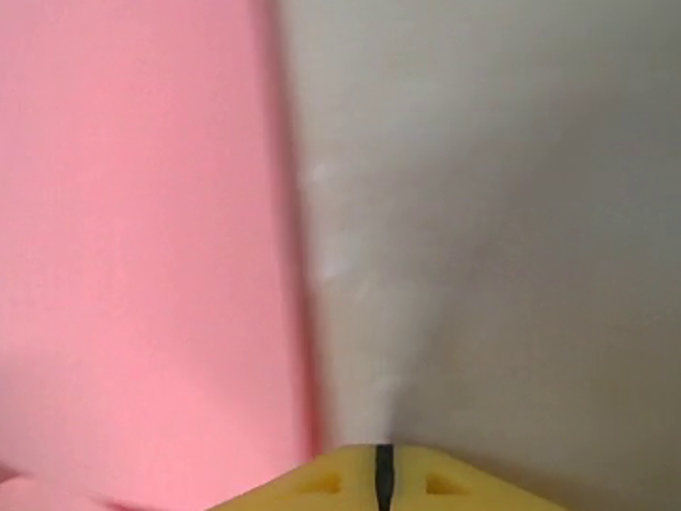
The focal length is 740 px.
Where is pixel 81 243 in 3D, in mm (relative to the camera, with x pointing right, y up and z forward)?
(-44, 2, 127)

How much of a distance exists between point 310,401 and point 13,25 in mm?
78

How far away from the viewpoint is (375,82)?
0.268 feet

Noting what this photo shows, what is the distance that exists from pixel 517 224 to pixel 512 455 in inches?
1.10

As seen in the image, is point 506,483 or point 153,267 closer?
point 506,483

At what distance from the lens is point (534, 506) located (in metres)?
0.074

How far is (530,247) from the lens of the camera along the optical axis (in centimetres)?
7.6

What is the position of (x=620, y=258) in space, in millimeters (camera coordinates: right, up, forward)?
(27, 0, 70)

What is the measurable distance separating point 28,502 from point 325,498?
0.377 ft

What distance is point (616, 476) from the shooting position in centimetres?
7.8

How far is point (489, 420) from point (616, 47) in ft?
0.145

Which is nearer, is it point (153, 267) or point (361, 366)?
point (361, 366)

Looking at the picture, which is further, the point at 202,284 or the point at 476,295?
the point at 202,284

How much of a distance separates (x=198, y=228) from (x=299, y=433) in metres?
0.033

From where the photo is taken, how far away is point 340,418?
0.330ft

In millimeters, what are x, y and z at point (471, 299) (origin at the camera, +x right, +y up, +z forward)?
(15, -5, 82)

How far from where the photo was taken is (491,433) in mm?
86

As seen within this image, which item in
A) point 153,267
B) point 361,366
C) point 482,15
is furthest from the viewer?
point 153,267

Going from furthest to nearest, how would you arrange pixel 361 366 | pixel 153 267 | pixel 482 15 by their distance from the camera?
pixel 153 267 > pixel 361 366 > pixel 482 15

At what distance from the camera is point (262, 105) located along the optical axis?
0.093 meters

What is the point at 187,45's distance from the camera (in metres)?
0.098

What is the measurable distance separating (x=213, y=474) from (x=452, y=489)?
54 millimetres

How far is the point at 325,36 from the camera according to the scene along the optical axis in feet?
0.276
